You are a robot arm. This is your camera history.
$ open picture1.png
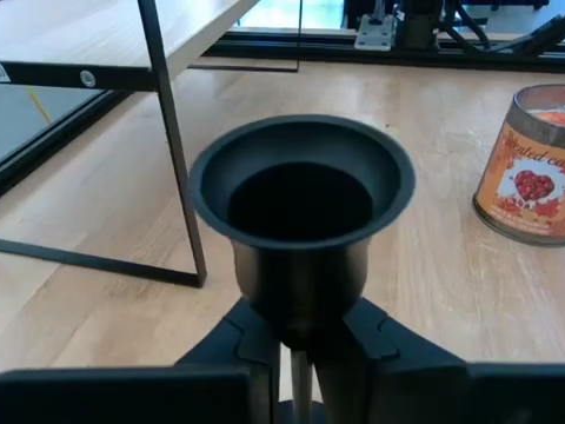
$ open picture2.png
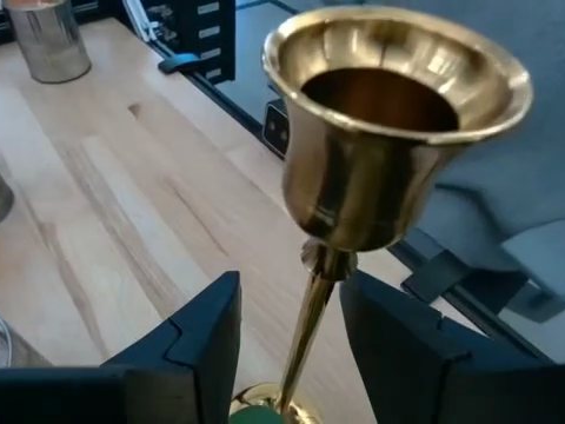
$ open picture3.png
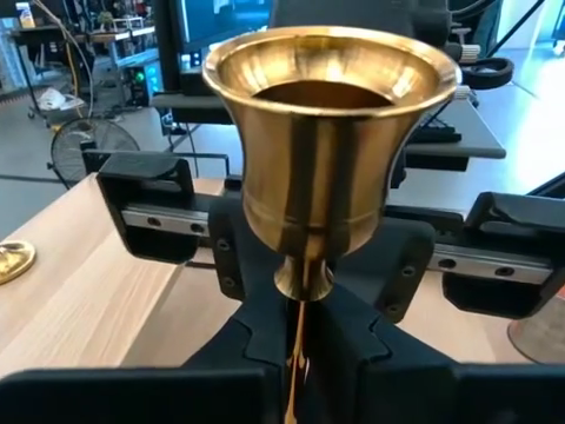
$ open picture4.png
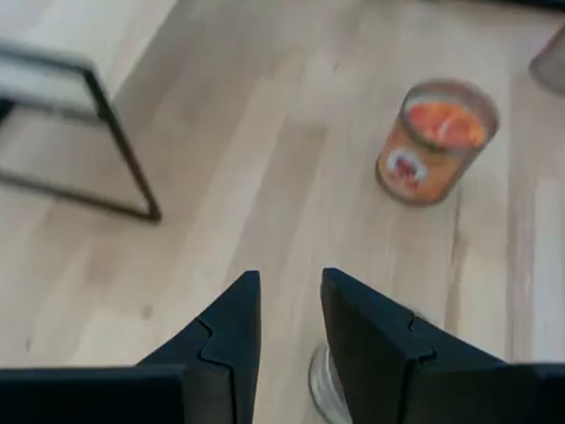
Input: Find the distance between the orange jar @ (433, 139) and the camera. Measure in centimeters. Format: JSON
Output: {"value_cm": 30.8}
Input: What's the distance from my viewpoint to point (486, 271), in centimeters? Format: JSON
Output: {"value_cm": 35.2}
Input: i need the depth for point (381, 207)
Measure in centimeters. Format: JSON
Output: {"value_cm": 37.8}
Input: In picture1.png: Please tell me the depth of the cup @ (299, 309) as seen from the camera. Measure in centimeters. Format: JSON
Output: {"value_cm": 6.1}
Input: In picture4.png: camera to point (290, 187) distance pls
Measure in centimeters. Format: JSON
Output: {"value_cm": 38.2}
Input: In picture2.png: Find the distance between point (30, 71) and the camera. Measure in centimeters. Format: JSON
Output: {"value_cm": 46.5}
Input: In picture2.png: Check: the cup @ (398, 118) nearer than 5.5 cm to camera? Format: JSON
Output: {"value": false}
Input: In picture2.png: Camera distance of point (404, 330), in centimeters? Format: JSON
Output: {"value_cm": 7.1}
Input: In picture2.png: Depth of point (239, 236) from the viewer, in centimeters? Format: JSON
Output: {"value_cm": 33.1}
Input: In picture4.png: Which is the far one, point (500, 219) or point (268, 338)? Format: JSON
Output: {"value": "point (500, 219)"}
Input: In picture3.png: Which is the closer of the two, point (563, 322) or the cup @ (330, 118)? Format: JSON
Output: {"value": "cup @ (330, 118)"}
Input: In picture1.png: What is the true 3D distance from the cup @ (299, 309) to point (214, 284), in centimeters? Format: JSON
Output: {"value_cm": 20.3}
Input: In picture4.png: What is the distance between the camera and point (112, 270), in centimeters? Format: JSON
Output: {"value_cm": 32.9}
